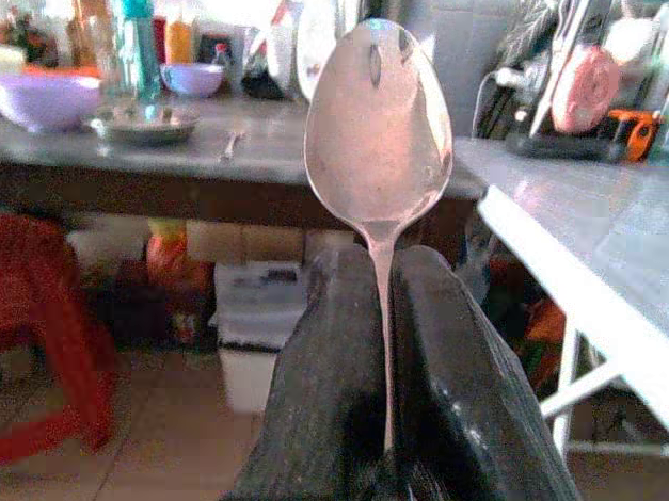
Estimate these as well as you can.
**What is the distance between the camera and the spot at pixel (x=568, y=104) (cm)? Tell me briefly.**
Somewhere near 76.1 cm.

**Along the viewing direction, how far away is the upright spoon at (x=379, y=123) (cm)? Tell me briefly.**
That's 11.6 cm.

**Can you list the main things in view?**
I can see a metal utensil held in dark gripper fingers, purple bowls, a plate, bottles, a red stool, a white bin and tables.

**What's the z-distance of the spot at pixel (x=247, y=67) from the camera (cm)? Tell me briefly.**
It's about 107.0 cm away.

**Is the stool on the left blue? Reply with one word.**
No

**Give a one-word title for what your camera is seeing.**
Spoon

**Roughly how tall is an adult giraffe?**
An adult giraffe usually stands about 4.5 to 5.5 metres tall.

